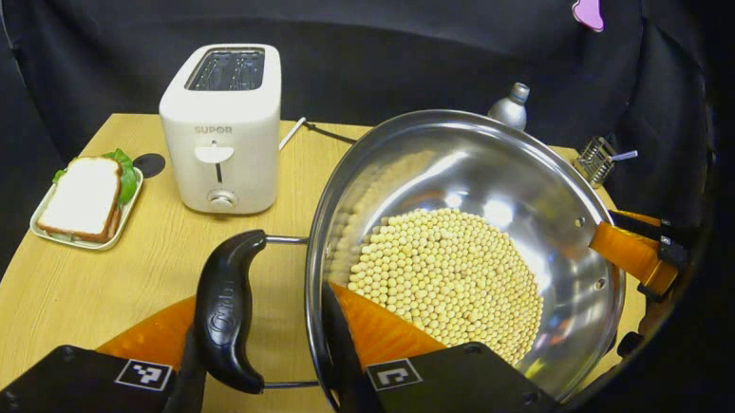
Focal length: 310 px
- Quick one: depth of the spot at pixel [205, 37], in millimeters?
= 387
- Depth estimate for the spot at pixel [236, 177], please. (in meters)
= 0.282
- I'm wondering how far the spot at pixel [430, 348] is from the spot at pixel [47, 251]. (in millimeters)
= 404
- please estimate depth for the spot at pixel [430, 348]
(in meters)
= 0.098
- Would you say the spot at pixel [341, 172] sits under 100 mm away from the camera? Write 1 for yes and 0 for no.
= 0
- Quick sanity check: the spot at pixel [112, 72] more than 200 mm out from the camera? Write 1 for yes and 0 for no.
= 1
